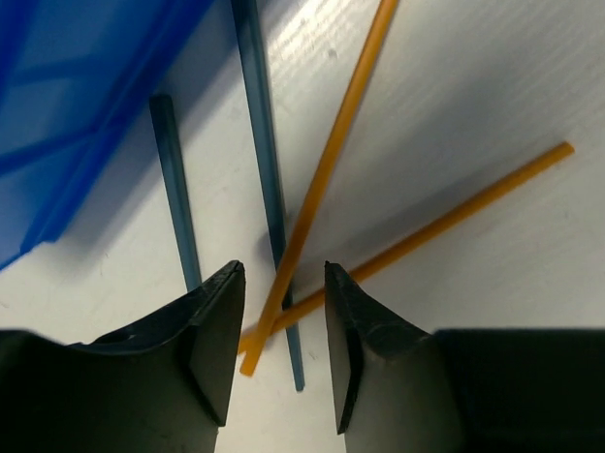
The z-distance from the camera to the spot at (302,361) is 8 inches.
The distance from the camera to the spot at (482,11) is 4 inches.
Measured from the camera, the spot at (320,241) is 6 inches away.
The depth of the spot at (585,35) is 4 inches.
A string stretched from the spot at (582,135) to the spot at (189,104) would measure 5 inches.
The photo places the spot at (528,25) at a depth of 4 inches.
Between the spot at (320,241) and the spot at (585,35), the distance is 4 inches.
